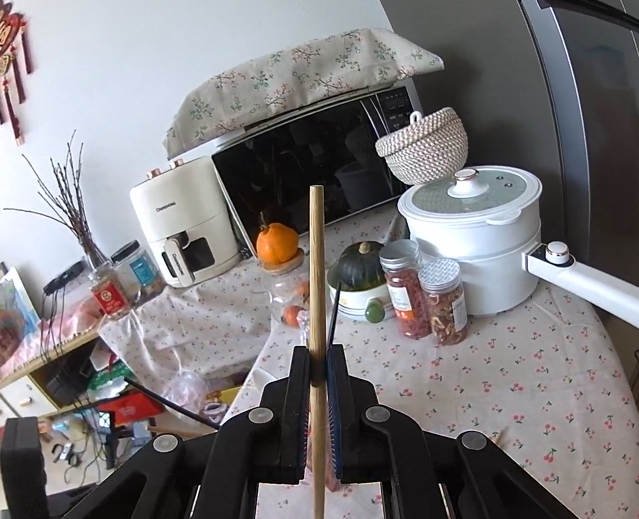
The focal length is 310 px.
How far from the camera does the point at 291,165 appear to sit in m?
0.625

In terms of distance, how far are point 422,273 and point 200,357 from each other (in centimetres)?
62.5

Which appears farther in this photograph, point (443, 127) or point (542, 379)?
point (443, 127)

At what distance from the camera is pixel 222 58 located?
76.8cm

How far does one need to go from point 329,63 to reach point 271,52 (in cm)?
38.4

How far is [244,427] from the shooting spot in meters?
0.067

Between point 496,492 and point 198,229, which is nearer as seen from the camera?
point 496,492

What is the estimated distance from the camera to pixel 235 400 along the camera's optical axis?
47.2 cm

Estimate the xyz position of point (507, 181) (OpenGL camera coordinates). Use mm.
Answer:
(293, 126, -413)

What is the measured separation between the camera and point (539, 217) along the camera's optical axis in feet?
1.223

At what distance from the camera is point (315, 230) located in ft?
0.466

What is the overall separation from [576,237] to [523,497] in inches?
25.71

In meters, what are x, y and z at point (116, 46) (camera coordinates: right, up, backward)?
(-0.657, 0.710, -0.668)

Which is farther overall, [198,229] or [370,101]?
[198,229]

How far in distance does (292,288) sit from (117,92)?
858 mm

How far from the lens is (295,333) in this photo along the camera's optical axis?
0.580 metres

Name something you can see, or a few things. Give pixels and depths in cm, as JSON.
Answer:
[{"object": "single wooden chopstick", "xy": [316, 274], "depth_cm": 13.5}]

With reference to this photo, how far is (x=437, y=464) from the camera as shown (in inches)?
2.32
